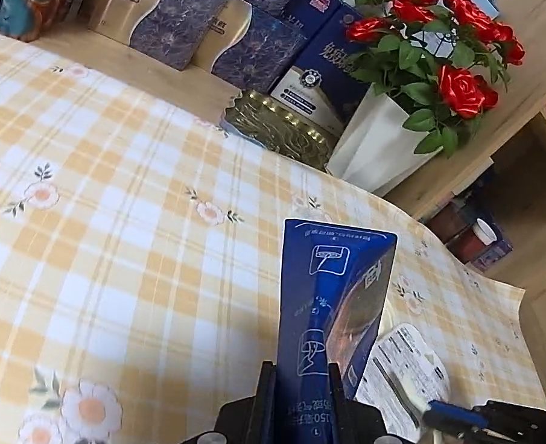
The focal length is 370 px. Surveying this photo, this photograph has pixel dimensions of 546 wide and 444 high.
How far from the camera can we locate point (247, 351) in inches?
11.14

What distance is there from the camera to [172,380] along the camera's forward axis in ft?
0.751

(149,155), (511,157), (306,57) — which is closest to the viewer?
(149,155)

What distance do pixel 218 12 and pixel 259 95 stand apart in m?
0.202

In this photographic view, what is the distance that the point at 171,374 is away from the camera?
0.760 ft

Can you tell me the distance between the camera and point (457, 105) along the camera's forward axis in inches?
17.56

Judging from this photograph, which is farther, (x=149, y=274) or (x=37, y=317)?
(x=149, y=274)

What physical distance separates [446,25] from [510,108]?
0.672 ft

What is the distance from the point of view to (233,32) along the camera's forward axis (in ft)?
2.079

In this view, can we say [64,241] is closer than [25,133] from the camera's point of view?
Yes

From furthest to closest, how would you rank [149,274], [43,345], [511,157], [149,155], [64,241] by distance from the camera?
[511,157]
[149,155]
[149,274]
[64,241]
[43,345]

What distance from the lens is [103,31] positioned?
1.872 ft

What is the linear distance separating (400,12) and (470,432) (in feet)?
1.728

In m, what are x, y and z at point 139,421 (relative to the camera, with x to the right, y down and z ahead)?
(-0.086, 0.120, 0.196)

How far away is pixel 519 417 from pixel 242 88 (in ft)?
2.319

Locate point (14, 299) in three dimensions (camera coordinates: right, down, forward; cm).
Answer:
(-17.2, 4.4, 19.9)

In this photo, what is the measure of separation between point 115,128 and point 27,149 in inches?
4.29

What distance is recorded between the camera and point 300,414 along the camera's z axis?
9.8cm

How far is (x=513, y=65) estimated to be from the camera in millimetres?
553

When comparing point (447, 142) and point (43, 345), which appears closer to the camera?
point (43, 345)

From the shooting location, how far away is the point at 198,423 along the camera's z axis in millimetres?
217

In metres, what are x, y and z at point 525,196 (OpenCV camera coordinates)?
(0.696, -0.095, 0.864)

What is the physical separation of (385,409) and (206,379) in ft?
0.521
